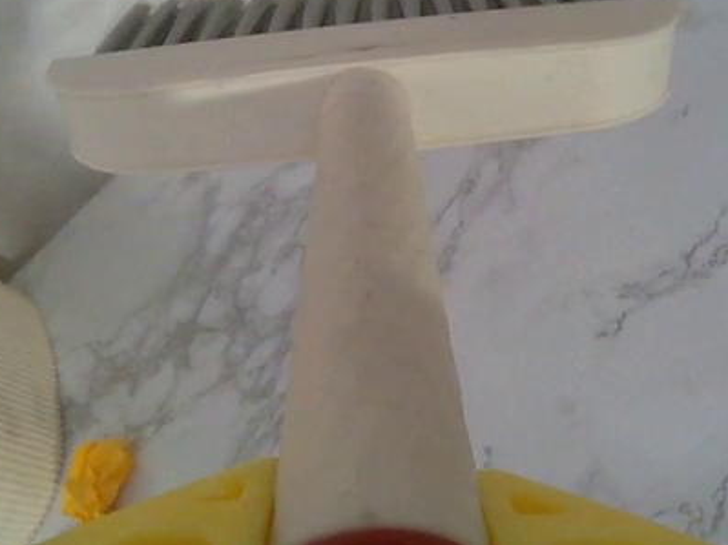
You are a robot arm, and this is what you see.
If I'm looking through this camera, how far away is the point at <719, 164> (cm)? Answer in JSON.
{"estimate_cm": 29.4}
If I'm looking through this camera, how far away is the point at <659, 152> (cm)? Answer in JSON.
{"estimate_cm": 31.1}
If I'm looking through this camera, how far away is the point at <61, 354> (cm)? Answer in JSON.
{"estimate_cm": 46.5}
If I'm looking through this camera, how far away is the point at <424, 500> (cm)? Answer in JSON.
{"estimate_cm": 7.6}
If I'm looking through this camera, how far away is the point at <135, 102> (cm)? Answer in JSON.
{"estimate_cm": 16.5}
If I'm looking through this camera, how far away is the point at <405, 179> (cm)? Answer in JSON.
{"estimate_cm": 12.6}
